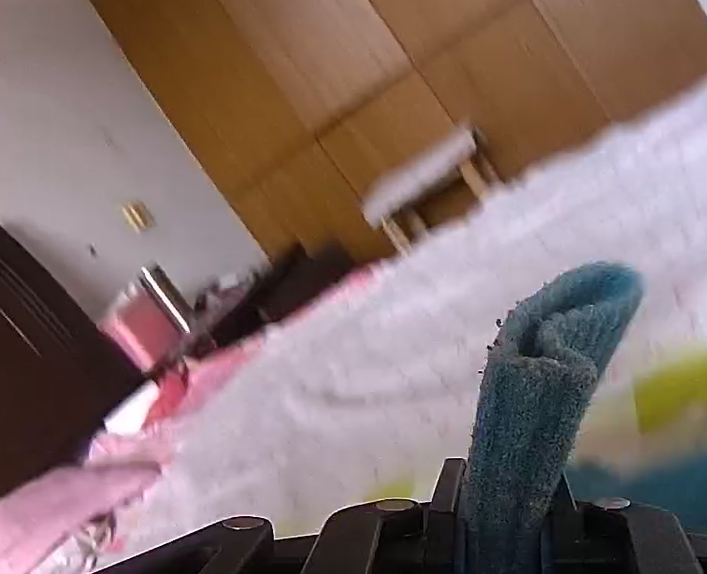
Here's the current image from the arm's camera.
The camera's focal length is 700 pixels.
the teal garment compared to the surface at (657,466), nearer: The teal garment.
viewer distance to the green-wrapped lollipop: Not found.
